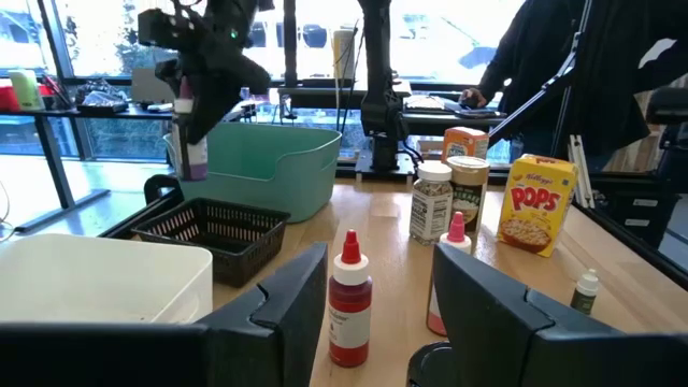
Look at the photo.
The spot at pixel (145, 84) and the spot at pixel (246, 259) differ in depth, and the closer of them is the spot at pixel (246, 259).
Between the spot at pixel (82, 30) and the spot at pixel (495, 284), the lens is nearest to the spot at pixel (495, 284).
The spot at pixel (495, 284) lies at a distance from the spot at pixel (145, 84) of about 9 feet.
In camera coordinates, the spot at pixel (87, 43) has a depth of 11 feet.
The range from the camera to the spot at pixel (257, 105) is 8 feet.
